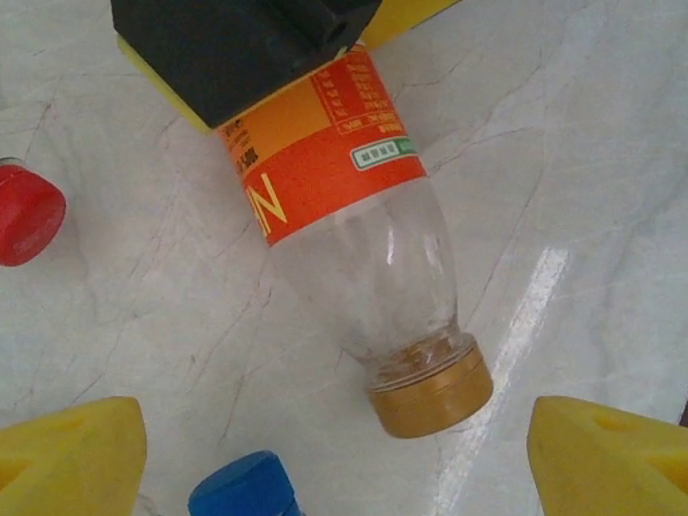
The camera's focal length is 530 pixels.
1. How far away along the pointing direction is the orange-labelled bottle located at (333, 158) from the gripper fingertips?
about 3 in
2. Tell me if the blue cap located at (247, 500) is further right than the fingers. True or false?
false
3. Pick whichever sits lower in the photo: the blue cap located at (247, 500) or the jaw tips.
the blue cap located at (247, 500)
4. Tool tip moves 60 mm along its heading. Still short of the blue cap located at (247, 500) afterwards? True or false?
false
